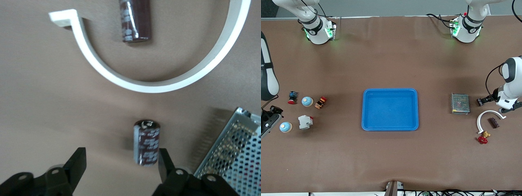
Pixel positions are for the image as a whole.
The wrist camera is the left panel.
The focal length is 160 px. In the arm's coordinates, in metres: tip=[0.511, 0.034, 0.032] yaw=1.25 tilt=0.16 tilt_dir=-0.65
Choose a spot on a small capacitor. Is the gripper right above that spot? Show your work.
Small capacitor: pixel (147, 142)
Where the gripper would land: (125, 139)
Gap right in the image ≈ 0.027 m
Gap up in the image ≈ 0.011 m
Image right, in the arm's axes = (cos(yaw), sin(yaw)) = (cos(1.25), sin(1.25)) = (0.315, 0.949)
Image up, in the arm's axes = (-sin(yaw), cos(yaw)) = (-0.949, 0.315)
Move = gap right · image right + gap up · image up = 0.027 · (0.315, 0.949) + 0.011 · (-0.949, 0.315) = (-0.002, 0.029) m
Target = tip + move = (0.511, 0.034) + (-0.002, 0.029) = (0.509, 0.063) m
Length of the move = √((-0.002)² + 0.029²) = 0.029 m
Lined up (within 0.02 m)? 0.029 ≥ 0.02, so no
